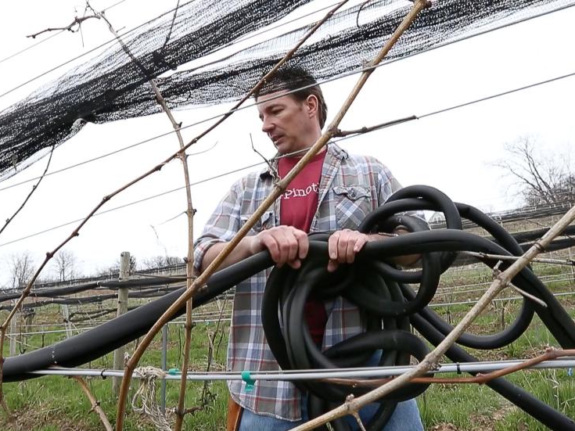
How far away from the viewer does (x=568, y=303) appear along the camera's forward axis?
8.11 meters

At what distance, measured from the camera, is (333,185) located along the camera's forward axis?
133cm

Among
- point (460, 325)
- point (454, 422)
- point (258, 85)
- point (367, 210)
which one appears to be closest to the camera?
point (460, 325)

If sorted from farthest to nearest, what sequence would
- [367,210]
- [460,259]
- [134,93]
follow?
[134,93] → [367,210] → [460,259]

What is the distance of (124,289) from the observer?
14.7 ft

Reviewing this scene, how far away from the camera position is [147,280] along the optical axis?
5095 millimetres

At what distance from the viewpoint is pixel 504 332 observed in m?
0.89

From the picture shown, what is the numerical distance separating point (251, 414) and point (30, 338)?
11.9 meters

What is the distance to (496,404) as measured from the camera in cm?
319

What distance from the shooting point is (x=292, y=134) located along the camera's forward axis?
136 cm

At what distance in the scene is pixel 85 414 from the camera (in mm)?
3940

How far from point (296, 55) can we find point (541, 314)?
1.02m

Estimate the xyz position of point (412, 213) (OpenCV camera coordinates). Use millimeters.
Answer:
(306, -4, 1077)

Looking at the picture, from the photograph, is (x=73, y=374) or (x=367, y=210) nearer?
(x=73, y=374)

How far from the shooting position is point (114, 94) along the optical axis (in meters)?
1.78

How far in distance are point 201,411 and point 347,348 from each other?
117 inches

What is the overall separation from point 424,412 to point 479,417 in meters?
0.38

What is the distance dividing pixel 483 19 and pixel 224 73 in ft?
2.82

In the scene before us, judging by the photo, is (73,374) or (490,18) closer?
(73,374)

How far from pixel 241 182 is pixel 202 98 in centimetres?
45

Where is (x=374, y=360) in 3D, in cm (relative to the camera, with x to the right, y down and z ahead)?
(22, 37, 113)

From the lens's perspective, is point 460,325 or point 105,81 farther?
point 105,81

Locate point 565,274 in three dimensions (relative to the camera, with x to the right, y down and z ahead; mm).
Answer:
(6239, 1318, 9767)
